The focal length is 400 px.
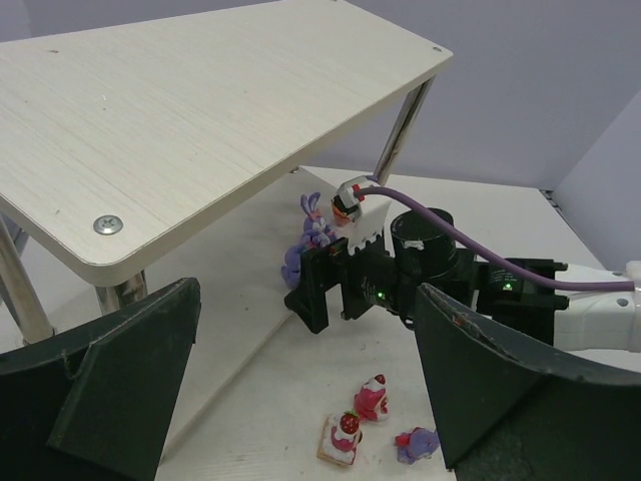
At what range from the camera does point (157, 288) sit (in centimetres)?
48.3

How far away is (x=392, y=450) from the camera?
1.584 ft

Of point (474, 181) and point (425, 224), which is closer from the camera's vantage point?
point (425, 224)

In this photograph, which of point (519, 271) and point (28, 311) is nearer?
point (519, 271)

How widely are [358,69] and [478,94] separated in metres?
0.556

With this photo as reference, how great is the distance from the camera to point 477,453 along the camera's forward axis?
8.9 centimetres

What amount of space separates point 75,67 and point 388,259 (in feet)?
1.018

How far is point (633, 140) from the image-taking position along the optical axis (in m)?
0.885

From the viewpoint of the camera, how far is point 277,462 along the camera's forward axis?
443mm

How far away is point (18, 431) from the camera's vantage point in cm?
6.2

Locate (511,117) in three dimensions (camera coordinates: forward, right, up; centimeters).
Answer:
(87.5, 43.2, 28.5)

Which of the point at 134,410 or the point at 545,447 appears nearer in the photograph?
the point at 545,447

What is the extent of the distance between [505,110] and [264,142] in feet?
2.584

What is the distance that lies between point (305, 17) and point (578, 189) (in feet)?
2.962

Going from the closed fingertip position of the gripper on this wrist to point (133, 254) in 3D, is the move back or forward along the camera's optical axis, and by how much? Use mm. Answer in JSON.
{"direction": "forward", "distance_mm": 21}

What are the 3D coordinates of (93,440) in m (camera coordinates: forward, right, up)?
(0.081, -0.047, -0.041)

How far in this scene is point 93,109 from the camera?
0.757ft

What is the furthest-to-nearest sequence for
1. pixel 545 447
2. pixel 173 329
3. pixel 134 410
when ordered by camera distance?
1. pixel 173 329
2. pixel 134 410
3. pixel 545 447

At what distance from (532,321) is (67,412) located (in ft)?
1.108

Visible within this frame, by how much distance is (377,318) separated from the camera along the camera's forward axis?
61.8 centimetres

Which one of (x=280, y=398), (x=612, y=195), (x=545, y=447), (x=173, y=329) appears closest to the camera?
(x=545, y=447)

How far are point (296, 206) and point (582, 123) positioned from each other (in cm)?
74.7

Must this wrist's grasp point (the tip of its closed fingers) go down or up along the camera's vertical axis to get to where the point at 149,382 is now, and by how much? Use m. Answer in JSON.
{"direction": "down", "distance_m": 0.021}

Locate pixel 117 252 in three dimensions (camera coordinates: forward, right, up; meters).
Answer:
(0.168, -0.086, -0.003)

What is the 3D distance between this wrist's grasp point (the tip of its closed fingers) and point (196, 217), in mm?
80

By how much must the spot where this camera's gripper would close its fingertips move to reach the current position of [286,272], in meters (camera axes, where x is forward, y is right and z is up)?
(0.378, -0.037, -0.019)

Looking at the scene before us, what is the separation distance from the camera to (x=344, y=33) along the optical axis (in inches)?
17.15
